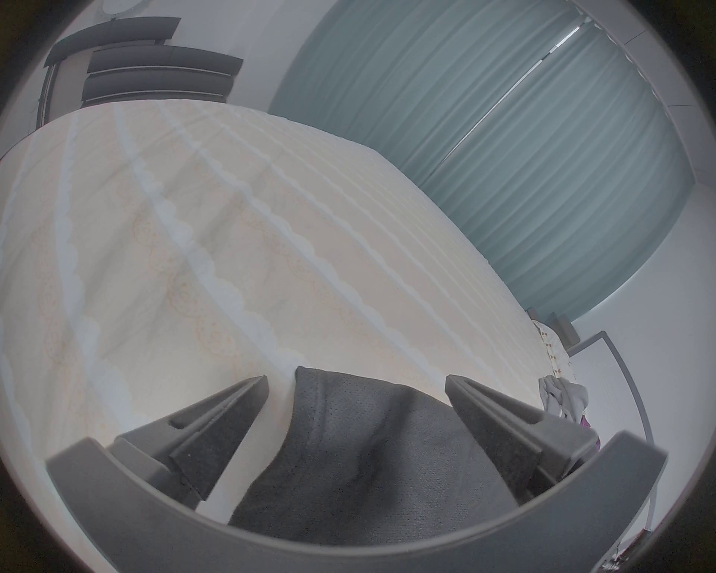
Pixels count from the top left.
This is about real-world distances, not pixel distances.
the spot at 412,367 distance from the spot at 459,279: 28.9 centimetres
distance from the spot at 400,268 to the spot at 375,372: 14.3 centimetres
distance camera to the spot at 459,279: 37.0 centimetres
shallower of the spot at 375,372 and the spot at 400,268: the spot at 375,372
the spot at 517,328-the spot at 506,216 closer to camera: the spot at 517,328
depth diff the spot at 412,367 - the spot at 283,435: 7.5 centimetres
the spot at 517,328 / the spot at 283,435 distance: 72.4 centimetres
